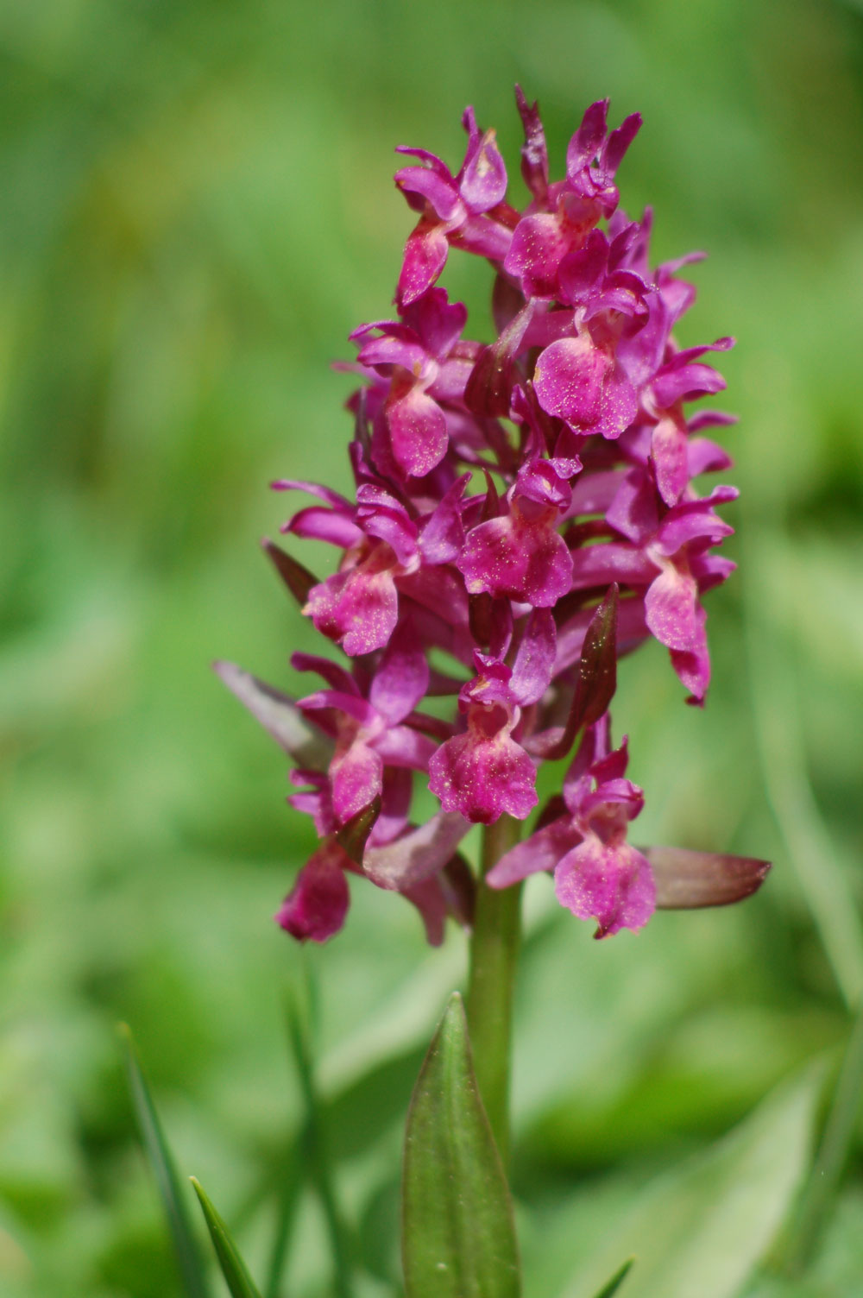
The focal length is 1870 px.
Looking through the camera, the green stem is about 16.6cm away.
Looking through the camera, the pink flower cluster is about 15.0cm away.
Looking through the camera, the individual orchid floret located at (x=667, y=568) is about 15.8cm away.
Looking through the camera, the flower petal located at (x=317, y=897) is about 16.4cm away.
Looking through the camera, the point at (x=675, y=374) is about 15.9cm away.
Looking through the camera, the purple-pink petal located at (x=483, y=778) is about 15.1cm away.
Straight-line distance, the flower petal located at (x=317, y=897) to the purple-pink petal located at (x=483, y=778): 2.2cm.
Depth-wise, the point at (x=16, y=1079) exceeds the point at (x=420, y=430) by 6.4cm.
